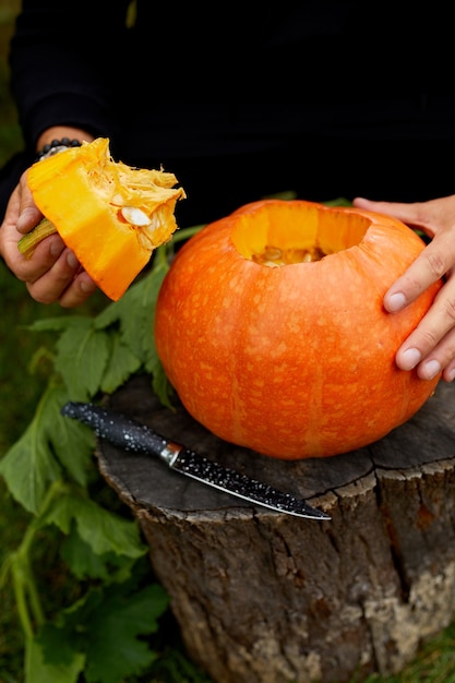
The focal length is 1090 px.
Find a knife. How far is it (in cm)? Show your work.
Position in the image: (183, 458)
Opposite edges: (63, 406), (330, 517)
Span in pixels = sqrt((330 - 63)^2 + (517 - 406)^2) = 289 px
Real span: about 23.6 cm
Depth = focal length * real span / span in pixels = 1090 * 23.6 / 289 = 89.0 cm
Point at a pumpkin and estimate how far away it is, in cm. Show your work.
Position in the image: (291, 328)
Opposite edges: (160, 291), (438, 376)
Span in pixels = sqrt((438 - 160)^2 + (376 - 291)^2) = 291 px
Real span: about 22.4 cm
Depth = focal length * real span / span in pixels = 1090 * 22.4 / 291 = 83.9 cm
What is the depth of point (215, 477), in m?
0.872
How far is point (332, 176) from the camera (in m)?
1.183
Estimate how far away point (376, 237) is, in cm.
85.1
